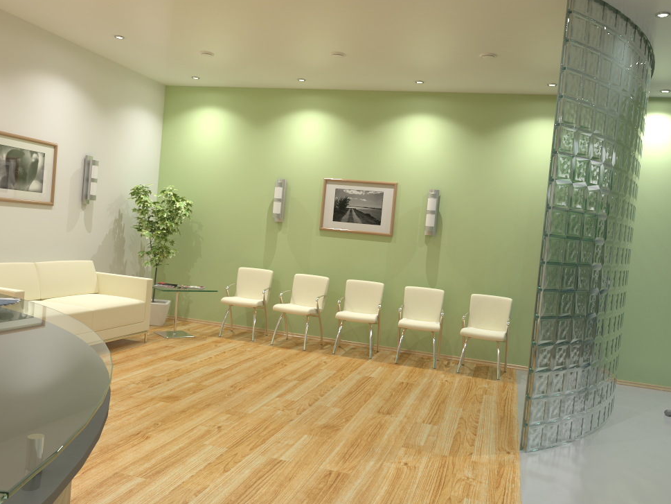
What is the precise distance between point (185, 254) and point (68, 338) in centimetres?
727

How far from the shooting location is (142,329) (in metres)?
7.01

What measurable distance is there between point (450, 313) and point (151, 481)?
503 cm

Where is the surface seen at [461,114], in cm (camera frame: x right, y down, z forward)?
(158, -172, 772)

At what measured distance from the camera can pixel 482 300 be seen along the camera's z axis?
7.46 meters

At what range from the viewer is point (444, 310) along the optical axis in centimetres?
780

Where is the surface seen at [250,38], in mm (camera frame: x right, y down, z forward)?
(-864, -2162, 6236)

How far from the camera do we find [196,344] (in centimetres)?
723

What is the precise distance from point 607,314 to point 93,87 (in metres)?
6.18

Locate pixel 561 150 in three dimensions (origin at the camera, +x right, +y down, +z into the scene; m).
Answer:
(1.63, -0.73, 4.45)

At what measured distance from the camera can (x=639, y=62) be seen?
5178 mm

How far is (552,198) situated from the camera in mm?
4445

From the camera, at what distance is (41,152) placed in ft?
21.9

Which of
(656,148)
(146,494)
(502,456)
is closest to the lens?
(146,494)

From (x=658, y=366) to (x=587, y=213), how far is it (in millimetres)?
3433

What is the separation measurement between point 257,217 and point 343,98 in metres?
1.98

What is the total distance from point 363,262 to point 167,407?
386 centimetres

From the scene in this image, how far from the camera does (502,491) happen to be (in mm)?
3762

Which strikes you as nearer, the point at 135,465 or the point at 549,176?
the point at 135,465

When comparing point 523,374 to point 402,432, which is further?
point 523,374

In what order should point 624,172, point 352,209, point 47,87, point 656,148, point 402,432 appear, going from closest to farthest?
point 402,432
point 624,172
point 47,87
point 656,148
point 352,209

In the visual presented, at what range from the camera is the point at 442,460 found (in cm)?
419

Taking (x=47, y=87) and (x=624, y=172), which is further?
(x=47, y=87)
